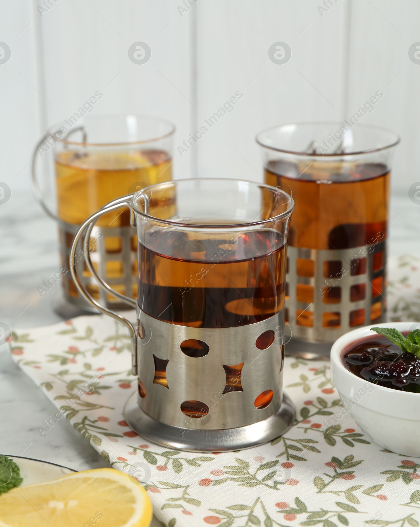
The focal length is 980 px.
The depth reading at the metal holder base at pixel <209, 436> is 0.460 m.
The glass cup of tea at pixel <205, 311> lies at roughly 0.445 m from the camera.
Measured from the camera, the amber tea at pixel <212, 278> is 0.440 m away.
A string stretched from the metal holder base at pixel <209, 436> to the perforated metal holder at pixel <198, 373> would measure 0.032 m.
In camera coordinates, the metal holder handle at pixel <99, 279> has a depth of 0.480 m.
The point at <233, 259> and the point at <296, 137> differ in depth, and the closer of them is the point at <233, 259>.
